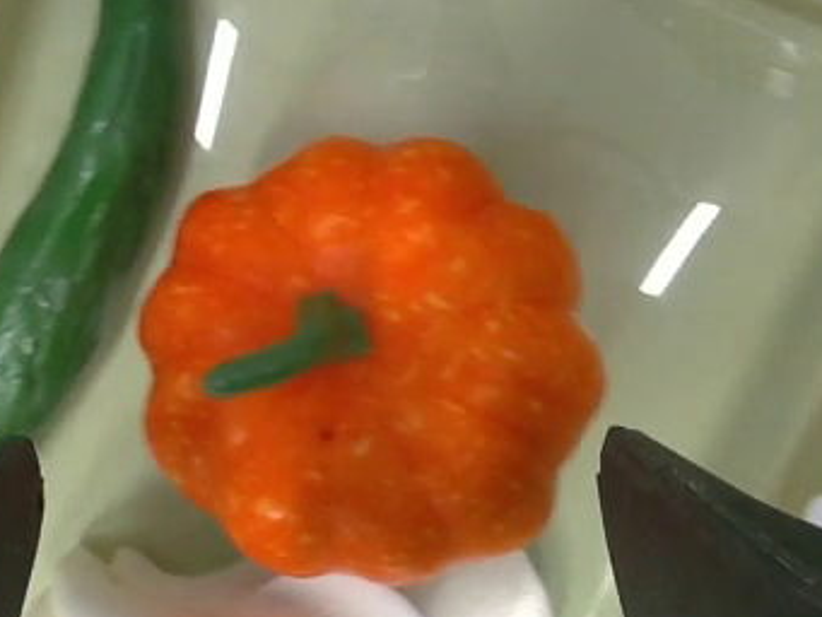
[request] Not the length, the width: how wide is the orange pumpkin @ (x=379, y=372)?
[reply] Somewhere near 0.076 meters.
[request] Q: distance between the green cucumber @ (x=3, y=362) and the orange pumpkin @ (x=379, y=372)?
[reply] Estimated: 0.084 meters.
